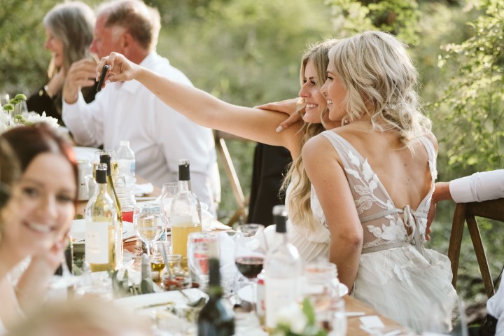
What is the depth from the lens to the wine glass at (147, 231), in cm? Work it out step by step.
Edges: (140, 203), (149, 254)
Physical size across the view: about 14.0 cm
Size in pixels = sqrt((149 - 140)^2 + (254 - 203)^2) = 52 px
Focal length: about 1450 px
Distance = focal length * physical size / size in pixels = 1450 * 14.0 / 52 = 390.4 cm
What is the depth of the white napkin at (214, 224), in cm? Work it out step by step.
Edges: (202, 228), (231, 227)
Physical size across the view: about 8.7 cm
Size in pixels = sqrt((231 - 202)^2 + (228 - 227)^2) = 29 px
Distance = focal length * physical size / size in pixels = 1450 * 8.7 / 29 = 435.0 cm
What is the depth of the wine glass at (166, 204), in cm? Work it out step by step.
Edges: (173, 182), (162, 238)
Physical size across the view: about 16.7 cm
Size in pixels = sqrt((173 - 162)^2 + (238 - 182)^2) = 57 px
Distance = focal length * physical size / size in pixels = 1450 * 16.7 / 57 = 424.8 cm
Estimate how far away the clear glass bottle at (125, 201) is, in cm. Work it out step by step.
Edges: (121, 175), (132, 222)
Physical size across the view: about 15.3 cm
Size in pixels = sqrt((132 - 121)^2 + (222 - 175)^2) = 48 px
Distance = focal length * physical size / size in pixels = 1450 * 15.3 / 48 = 462.2 cm
